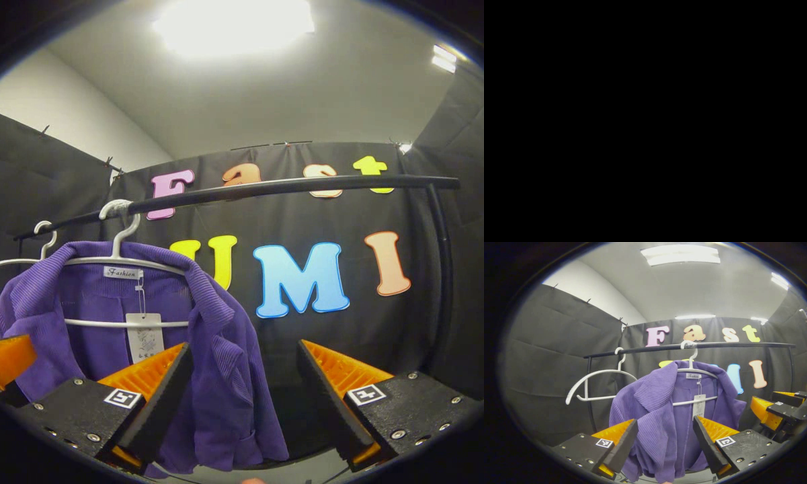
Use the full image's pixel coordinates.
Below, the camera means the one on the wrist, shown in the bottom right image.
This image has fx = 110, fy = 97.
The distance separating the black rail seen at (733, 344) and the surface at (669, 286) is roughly 2.22 m.
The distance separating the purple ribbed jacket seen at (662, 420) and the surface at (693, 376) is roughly 0.18 m.
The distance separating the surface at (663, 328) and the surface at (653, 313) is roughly 1.79 m.
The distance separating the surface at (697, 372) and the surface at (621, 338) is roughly 1.28 m.
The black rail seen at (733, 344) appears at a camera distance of 0.25 m.
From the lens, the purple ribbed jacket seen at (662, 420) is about 0.19 m away.
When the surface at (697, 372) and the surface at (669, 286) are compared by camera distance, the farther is the surface at (669, 286).
